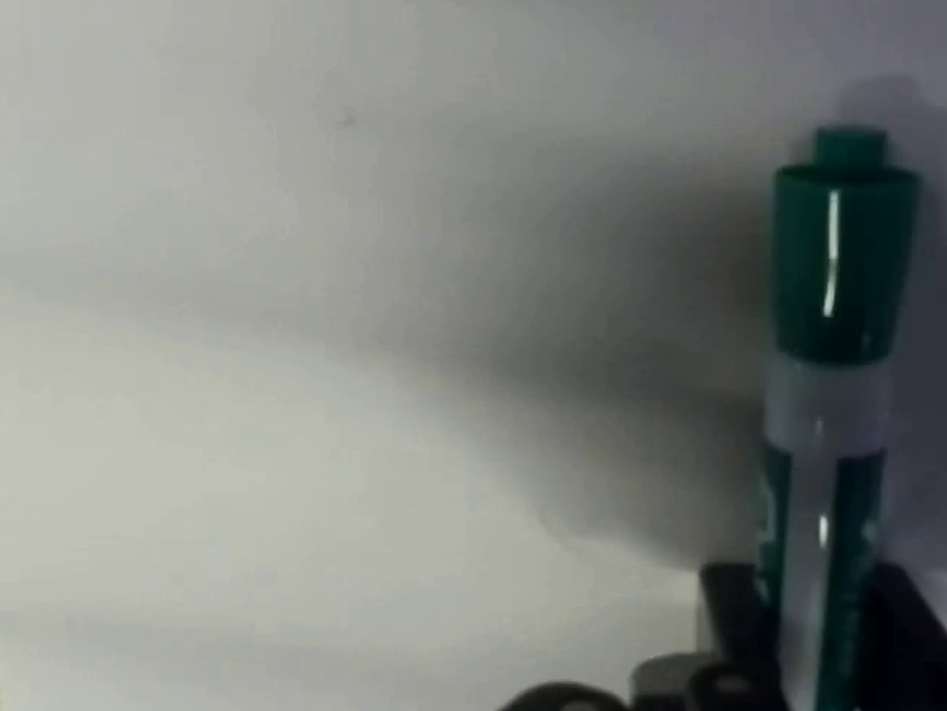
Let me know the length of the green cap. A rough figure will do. Approx. 3 cm
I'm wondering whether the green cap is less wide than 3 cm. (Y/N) Y
